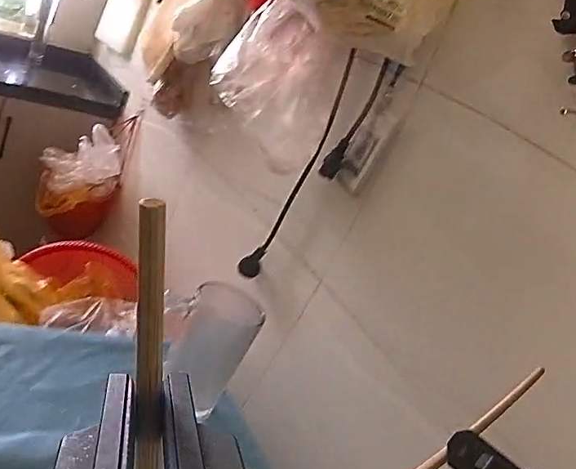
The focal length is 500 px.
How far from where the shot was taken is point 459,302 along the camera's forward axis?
21.07 inches

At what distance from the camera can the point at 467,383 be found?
0.51m

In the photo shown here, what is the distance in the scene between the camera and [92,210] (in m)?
1.25

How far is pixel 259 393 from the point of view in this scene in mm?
753

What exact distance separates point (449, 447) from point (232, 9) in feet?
2.77

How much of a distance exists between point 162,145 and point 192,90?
0.537 ft

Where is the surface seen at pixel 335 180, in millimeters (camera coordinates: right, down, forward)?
(68, -75, 702)

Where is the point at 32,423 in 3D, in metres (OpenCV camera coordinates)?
(-0.245, 0.189, 0.423)

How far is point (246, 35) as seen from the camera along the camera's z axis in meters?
0.66

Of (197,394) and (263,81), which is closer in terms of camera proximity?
(197,394)

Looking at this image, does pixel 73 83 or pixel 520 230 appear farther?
pixel 73 83

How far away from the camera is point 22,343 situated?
1.669 feet

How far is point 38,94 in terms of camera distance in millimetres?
1223

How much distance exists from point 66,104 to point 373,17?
3.407 feet

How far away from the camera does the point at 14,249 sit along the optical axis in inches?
54.74

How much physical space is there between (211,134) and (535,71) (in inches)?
25.71

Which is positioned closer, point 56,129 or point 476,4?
point 476,4

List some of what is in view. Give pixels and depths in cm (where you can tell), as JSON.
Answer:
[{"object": "dangling plug", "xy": [253, 262], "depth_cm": 77.5}, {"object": "clear glass mug", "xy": [227, 344]}, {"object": "wooden chopstick", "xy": [151, 287]}, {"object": "tiled wall", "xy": [520, 246], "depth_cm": 48.8}]
